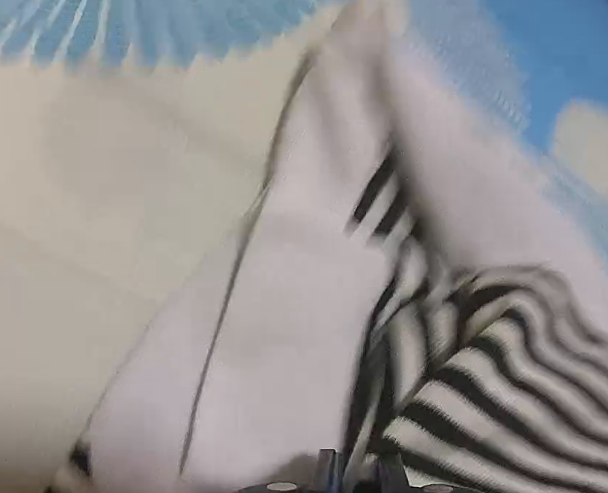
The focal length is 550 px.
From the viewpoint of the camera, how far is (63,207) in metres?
0.157

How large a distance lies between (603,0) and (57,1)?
21.68 inches

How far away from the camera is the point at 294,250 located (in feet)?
0.607

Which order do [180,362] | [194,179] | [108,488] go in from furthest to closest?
1. [194,179]
2. [180,362]
3. [108,488]

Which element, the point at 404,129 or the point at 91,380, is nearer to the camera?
the point at 91,380

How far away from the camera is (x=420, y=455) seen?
16.6 centimetres

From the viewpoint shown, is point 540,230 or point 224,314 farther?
point 540,230

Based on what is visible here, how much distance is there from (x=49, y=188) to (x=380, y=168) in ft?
0.411

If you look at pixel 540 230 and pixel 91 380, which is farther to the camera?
pixel 540 230

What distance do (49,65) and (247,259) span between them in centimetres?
10.2

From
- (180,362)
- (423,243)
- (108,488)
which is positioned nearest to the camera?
(108,488)

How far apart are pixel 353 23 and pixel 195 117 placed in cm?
10.7

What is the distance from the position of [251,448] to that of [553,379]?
13.0 cm

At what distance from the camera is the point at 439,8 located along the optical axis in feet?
0.977

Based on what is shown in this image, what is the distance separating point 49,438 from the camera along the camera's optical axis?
0.424 feet

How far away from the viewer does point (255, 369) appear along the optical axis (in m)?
0.161

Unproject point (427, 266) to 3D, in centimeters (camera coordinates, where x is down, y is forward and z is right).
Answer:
(0.8, 20.7, 4.8)

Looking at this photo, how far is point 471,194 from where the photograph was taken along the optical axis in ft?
0.745

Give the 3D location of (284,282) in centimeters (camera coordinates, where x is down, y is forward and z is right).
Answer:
(1.2, 17.8, -0.6)

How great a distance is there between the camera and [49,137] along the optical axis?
0.163 m

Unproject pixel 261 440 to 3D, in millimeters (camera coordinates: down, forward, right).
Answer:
(56, 151, -13)

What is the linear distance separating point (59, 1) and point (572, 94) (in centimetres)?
32.8

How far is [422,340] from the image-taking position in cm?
18.8
